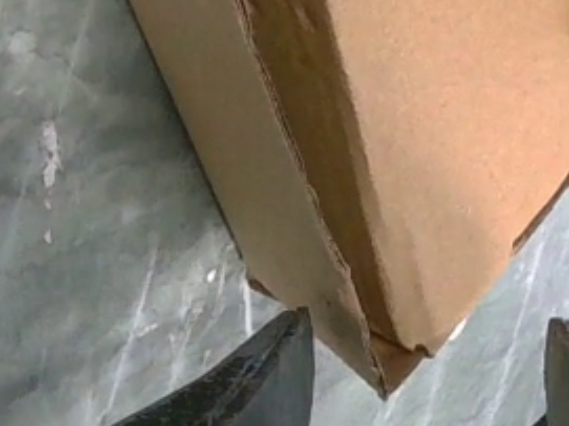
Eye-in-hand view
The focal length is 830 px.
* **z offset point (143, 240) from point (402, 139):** 4 centimeters.
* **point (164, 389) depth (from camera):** 18 centimeters.
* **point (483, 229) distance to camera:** 16 centimeters.
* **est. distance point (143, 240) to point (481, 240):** 7 centimeters.
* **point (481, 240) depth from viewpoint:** 16 centimeters.
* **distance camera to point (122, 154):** 16 centimeters.
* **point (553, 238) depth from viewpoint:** 31 centimeters.
